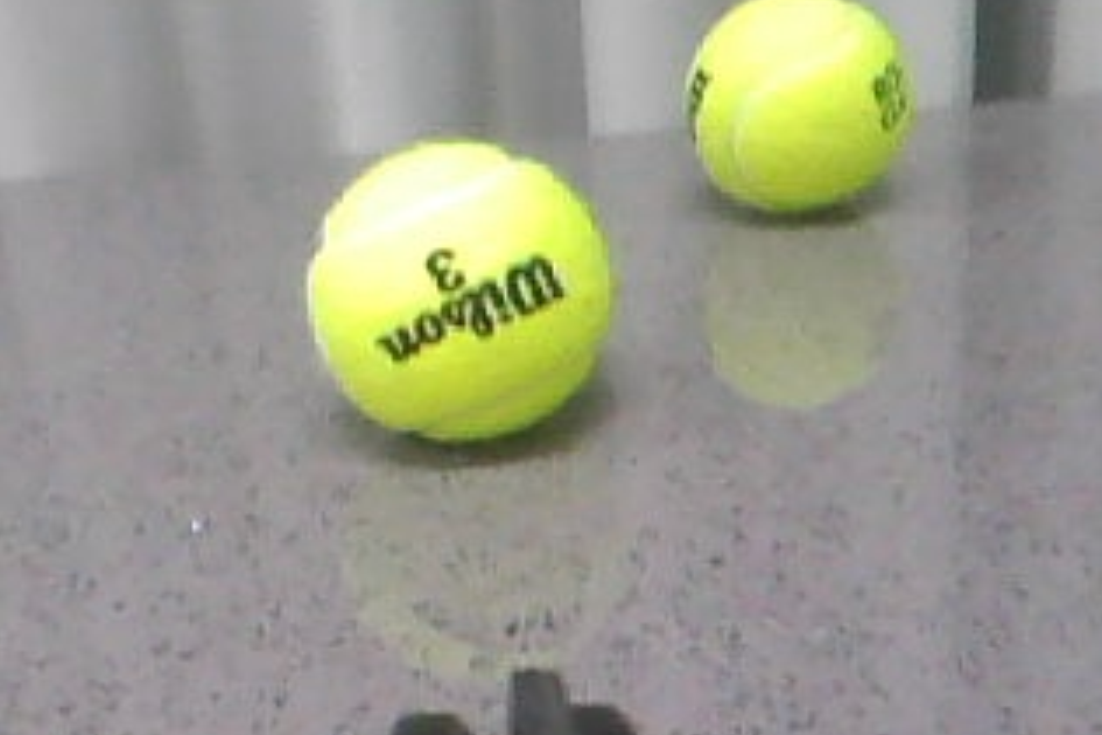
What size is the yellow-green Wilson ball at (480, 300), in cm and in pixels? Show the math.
Physical span ≈ 6.6 cm
Opposite edges: (318, 246), (603, 341)
Span in pixels = √((603 − 318)² + (341 − 246)²) = 300 px
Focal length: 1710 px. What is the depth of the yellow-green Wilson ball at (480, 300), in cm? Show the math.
Distance = focal length × physical span ÷ span in pixels = 1710 × 6.6 ÷ 300 = 37.6 cm
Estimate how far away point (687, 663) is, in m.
0.301
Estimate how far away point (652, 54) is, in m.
0.642
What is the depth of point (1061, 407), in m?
0.385
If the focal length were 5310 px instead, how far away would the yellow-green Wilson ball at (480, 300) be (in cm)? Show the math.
Distance = focal length × physical span ÷ span in pixels = 5310 × 6.6 ÷ 300 = 116.8 cm
